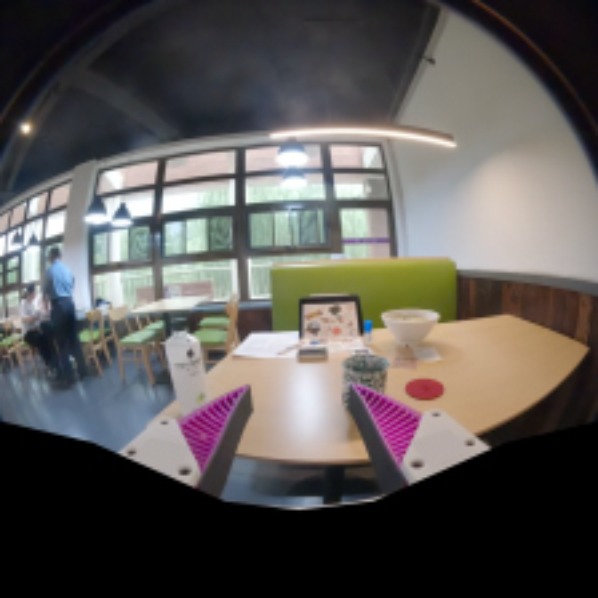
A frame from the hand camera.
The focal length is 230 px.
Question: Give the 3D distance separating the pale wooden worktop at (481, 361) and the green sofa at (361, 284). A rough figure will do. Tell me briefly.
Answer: Looks like 1.0 meters.

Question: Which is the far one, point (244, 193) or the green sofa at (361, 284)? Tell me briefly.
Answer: I'd go with point (244, 193).

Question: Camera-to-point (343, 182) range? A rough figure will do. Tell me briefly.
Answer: Depth: 3.1 meters.

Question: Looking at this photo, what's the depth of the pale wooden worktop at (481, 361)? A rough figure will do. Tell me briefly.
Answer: About 0.5 meters.

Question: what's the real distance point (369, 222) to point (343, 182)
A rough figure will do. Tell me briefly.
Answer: Around 0.7 meters, point to point.

